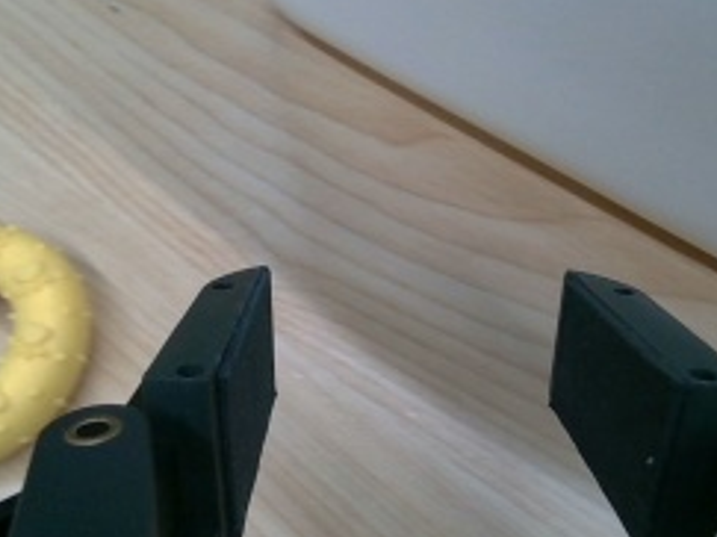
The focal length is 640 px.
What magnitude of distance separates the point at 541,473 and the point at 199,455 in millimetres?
109

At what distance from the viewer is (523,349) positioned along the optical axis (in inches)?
6.80

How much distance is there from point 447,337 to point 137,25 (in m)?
0.168

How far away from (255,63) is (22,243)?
0.333ft

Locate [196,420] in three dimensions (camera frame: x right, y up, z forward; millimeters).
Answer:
(-19, -18, 73)

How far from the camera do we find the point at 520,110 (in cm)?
17.5

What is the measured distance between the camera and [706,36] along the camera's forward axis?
12.4cm

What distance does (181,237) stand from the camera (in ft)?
0.646

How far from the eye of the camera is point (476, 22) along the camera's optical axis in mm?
160

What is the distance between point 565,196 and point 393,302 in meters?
0.063

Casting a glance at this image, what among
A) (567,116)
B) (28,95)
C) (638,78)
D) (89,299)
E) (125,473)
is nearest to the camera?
(125,473)

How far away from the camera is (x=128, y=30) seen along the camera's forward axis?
24.3cm

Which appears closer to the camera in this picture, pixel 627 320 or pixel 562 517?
pixel 627 320

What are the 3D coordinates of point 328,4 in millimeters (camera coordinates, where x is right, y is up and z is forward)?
(-9, 78, 194)

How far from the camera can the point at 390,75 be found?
203 millimetres

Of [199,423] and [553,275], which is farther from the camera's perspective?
[553,275]

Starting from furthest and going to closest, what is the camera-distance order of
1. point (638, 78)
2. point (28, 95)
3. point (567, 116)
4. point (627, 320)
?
point (28, 95), point (567, 116), point (638, 78), point (627, 320)

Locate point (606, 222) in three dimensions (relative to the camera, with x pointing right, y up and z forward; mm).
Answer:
(73, 13, 190)

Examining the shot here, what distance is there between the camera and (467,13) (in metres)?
0.159

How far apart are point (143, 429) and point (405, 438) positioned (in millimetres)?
105

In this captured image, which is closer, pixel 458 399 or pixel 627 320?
pixel 627 320

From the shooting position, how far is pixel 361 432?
0.541 ft

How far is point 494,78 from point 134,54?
0.137m
